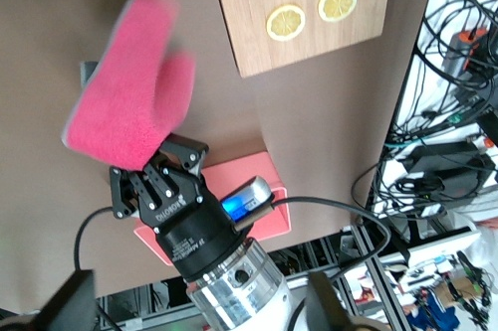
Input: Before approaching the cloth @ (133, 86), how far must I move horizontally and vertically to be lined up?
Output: left: 68 millimetres and up: 89 millimetres
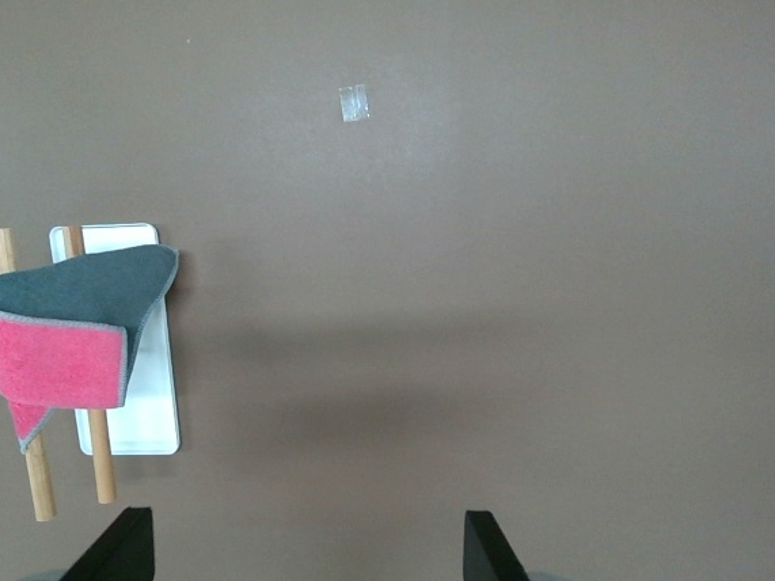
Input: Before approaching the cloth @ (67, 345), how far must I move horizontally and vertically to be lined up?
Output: left: 205 millimetres and up: 22 millimetres
